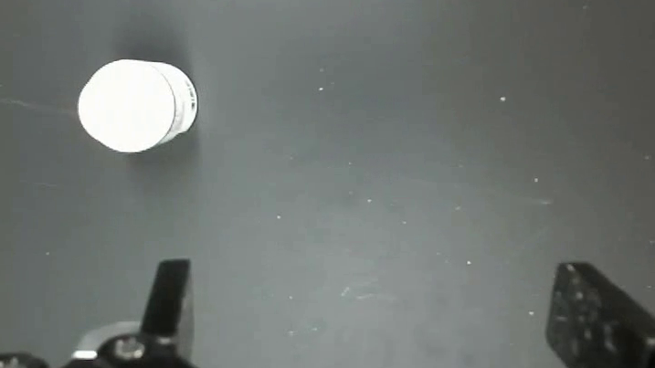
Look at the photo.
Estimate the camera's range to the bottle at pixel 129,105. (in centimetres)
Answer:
39.9 centimetres.
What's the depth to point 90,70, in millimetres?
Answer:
479 millimetres.
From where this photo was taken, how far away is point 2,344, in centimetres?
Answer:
51.6 centimetres.
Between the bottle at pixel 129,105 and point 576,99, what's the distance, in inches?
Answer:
11.6 inches.
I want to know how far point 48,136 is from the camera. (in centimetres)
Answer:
48.7 centimetres.
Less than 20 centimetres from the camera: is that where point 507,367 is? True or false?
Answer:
False.
